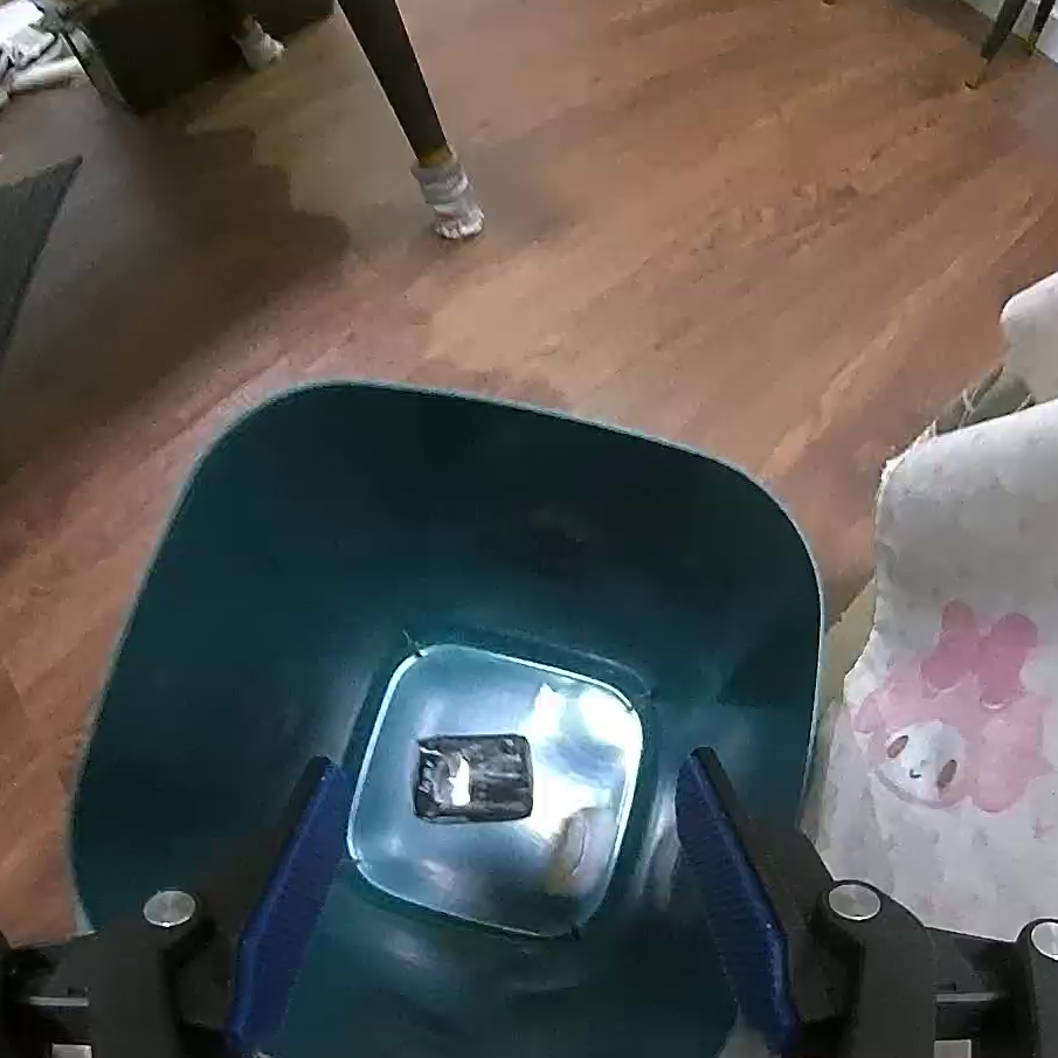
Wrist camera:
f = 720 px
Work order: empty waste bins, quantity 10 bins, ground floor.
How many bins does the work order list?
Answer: 10 bins
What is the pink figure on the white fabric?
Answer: It is a cartoon character with a white face and a pink hood.
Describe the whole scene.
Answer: A gripper with blue-padded fingers reaches over a teal bin that has a small dark, shiny item inside. The bin stands on a brown wood-look floor beside pale fabric printed with a pink cartoon character. Dark furniture legs, some with fabric covers on their feet, are in the background.
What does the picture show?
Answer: A gripper is held over an open teal bin with a small dark item at the bottom, on a wood-look floor.
Work out how far the teal bin at (279, 633) is from the camera's viewpoint.
Answer: That's 14 in.
